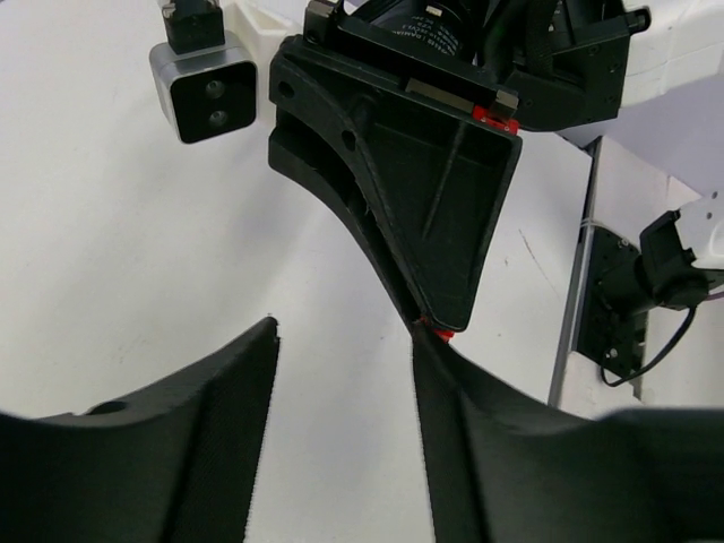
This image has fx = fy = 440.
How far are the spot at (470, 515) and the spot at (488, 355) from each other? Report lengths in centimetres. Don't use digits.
Forty-two centimetres
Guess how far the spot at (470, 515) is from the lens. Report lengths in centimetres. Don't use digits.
Seven centimetres
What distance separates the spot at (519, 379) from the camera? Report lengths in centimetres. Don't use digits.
Forty-seven centimetres
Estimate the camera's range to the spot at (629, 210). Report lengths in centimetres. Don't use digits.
Sixty-four centimetres
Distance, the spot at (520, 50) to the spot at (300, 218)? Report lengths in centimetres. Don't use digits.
Twenty-eight centimetres
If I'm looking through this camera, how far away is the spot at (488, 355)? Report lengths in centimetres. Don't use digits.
Forty-seven centimetres
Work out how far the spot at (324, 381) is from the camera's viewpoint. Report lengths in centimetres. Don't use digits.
Forty centimetres
